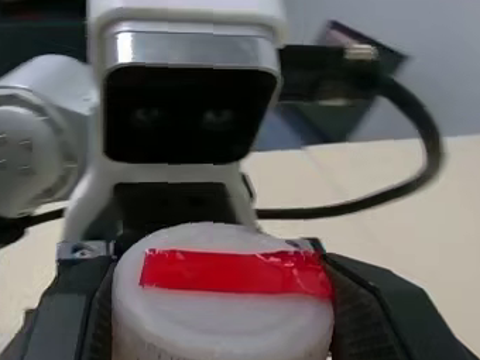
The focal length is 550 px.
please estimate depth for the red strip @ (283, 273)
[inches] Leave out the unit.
3.7
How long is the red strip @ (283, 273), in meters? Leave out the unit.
0.031
